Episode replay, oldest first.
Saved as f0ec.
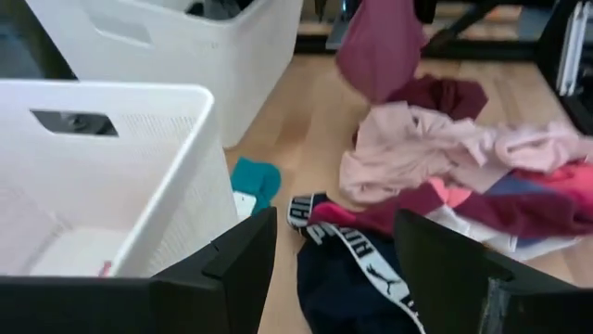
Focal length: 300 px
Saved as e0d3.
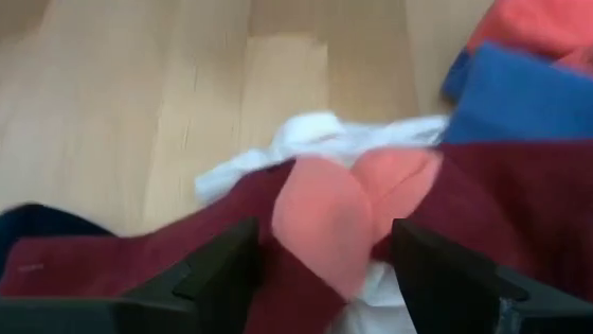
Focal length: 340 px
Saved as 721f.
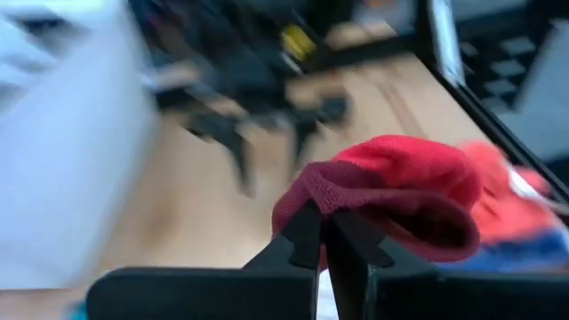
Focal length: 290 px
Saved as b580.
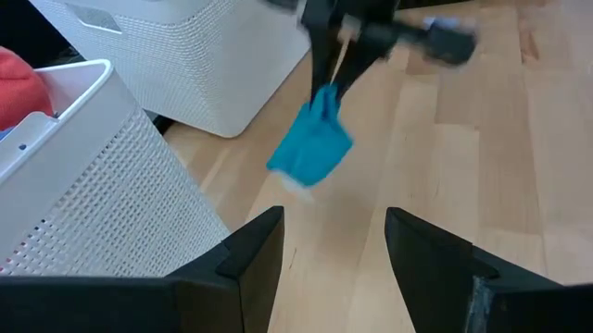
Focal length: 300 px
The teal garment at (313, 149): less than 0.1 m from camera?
No
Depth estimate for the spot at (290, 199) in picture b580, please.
0.343 m
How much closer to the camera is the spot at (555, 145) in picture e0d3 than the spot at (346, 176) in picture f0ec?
0.304 m
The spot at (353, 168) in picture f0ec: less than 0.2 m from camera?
No
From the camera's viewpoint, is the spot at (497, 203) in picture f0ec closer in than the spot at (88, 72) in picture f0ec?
Yes
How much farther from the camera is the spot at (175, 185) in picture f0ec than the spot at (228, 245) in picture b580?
0.095 m
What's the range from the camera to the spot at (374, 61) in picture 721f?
0.546 m
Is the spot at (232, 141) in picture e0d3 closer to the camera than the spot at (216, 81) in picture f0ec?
Yes
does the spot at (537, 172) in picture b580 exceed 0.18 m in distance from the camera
Yes
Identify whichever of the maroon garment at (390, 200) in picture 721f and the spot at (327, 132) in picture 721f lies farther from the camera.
The spot at (327, 132) in picture 721f
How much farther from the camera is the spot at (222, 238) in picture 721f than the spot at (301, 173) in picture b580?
0.117 m
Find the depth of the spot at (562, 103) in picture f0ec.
0.539 m
